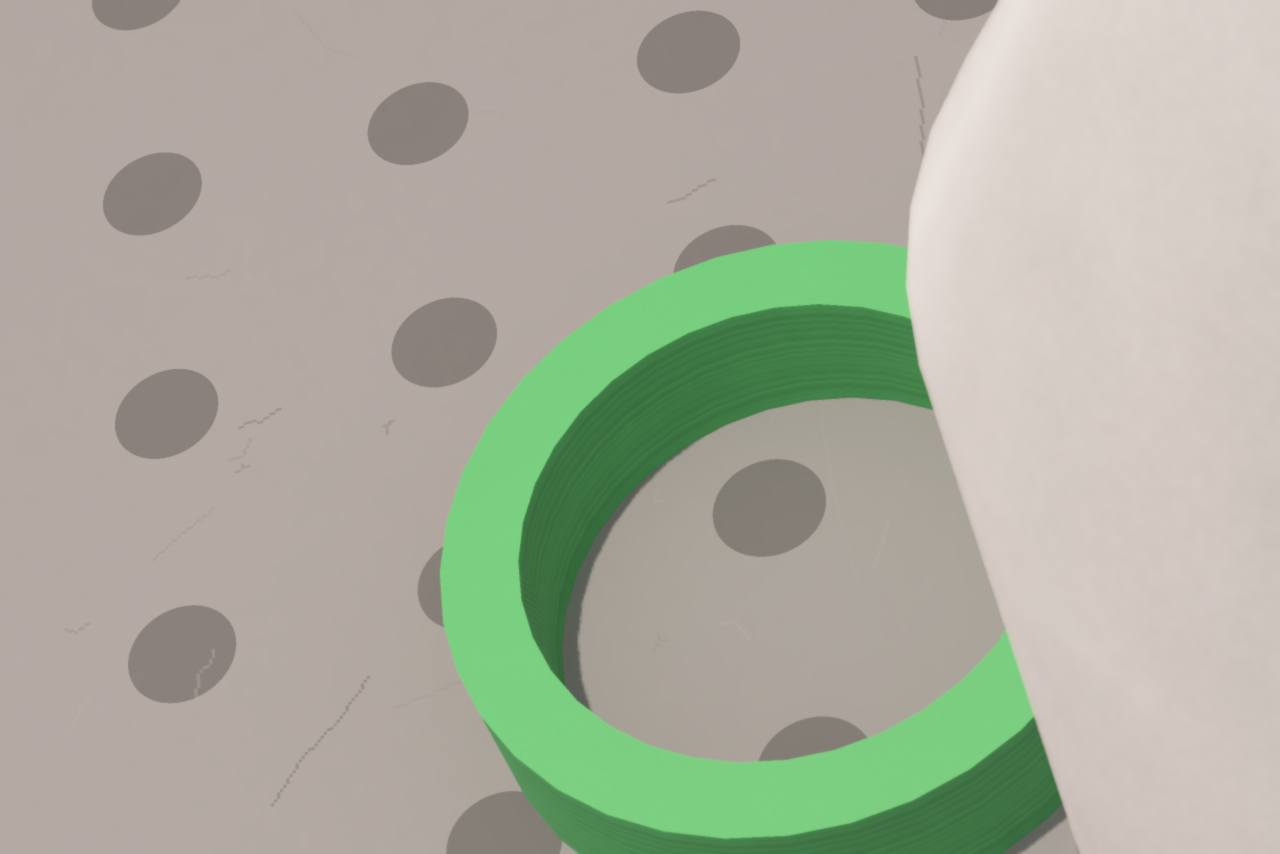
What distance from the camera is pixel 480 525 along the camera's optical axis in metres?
0.562

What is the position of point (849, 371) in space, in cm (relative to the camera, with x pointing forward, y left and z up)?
(58.3, -3.1, 0.8)

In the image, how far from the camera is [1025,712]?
1.714 feet

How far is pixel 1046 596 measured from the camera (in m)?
0.293

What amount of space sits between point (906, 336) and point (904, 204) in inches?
1.72

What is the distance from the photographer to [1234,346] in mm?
265

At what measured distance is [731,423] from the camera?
59.2 centimetres

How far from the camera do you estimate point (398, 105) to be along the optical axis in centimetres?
64.5

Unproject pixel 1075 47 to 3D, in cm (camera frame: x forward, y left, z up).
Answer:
(27.1, -3.0, 2.6)

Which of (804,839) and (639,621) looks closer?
(804,839)

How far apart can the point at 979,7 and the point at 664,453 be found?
94 mm

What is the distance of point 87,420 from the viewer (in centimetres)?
62.3

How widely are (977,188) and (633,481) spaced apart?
0.302 metres

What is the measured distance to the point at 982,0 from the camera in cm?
62.7

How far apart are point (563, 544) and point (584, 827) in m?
0.052

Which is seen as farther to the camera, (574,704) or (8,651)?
(8,651)

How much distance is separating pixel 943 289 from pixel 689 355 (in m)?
0.282

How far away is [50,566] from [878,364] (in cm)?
13.3

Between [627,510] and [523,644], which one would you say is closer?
[523,644]

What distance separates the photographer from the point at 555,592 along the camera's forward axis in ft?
1.885

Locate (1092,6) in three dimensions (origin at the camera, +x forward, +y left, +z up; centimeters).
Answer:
(26.8, -3.1, 2.9)
